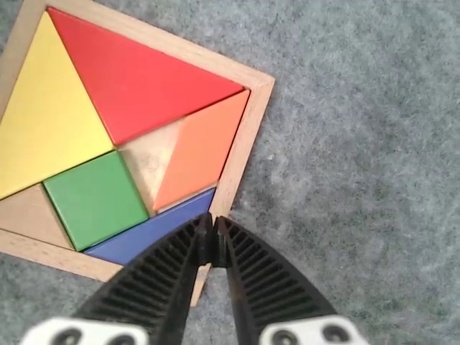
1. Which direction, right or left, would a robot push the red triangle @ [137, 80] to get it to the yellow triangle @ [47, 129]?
left
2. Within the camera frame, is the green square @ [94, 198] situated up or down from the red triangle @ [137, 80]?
down
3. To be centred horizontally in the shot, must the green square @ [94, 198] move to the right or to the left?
right
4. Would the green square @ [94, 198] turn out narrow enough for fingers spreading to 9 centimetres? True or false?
true
